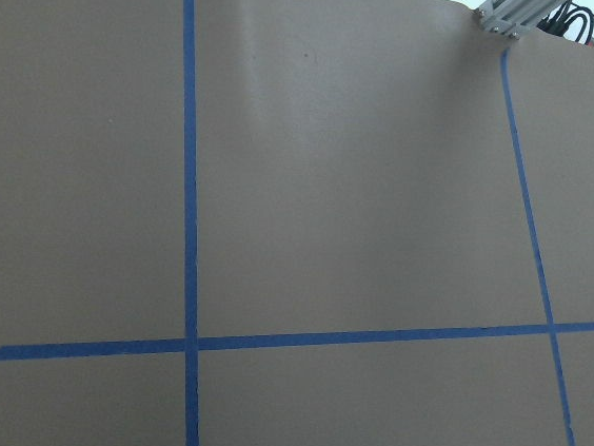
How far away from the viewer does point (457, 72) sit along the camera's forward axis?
589 millimetres

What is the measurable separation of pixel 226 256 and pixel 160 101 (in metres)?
0.15

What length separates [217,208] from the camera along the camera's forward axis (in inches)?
16.65

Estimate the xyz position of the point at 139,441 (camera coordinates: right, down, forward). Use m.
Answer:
(-0.115, 0.159, 0.351)

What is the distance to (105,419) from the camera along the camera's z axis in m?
0.35

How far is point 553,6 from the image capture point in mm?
594

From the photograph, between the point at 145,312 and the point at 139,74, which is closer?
the point at 145,312

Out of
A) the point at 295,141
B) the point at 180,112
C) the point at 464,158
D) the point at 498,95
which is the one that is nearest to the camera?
the point at 180,112

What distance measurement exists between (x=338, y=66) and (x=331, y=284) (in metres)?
0.23

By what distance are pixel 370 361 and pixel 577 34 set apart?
0.67 metres

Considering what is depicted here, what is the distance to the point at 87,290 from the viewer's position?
36.4 cm

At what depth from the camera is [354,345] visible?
440 mm

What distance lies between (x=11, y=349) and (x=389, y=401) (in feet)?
1.01

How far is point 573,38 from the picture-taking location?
0.79m

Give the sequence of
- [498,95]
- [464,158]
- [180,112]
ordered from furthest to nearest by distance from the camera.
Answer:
[498,95]
[464,158]
[180,112]

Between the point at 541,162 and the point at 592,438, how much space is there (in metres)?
0.32

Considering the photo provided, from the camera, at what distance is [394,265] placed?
1.575ft

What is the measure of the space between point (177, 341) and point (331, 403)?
5.61 inches

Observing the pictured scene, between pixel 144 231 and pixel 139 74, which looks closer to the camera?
pixel 144 231

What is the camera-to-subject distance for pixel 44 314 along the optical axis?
34.9 centimetres

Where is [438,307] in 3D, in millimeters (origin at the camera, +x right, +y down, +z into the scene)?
(141, 84, 488)

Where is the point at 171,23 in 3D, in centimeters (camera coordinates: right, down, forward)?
(-11.5, -18.2, 45.2)

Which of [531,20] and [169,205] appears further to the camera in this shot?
[531,20]
